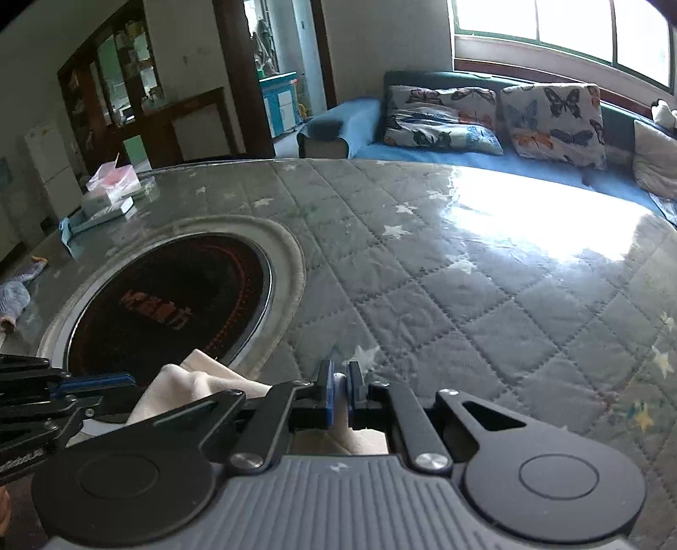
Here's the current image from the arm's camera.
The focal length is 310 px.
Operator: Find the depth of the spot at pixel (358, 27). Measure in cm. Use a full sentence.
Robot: The spot at pixel (358, 27) lies at roughly 142.8 cm from the camera.
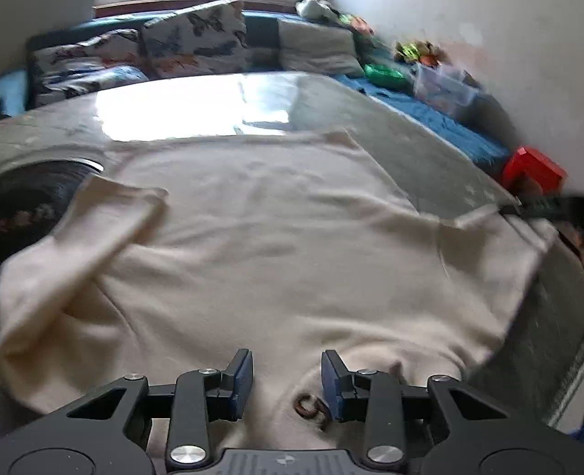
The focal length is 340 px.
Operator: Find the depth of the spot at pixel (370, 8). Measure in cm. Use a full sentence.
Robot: The spot at pixel (370, 8) lies at roughly 230.2 cm from the camera.
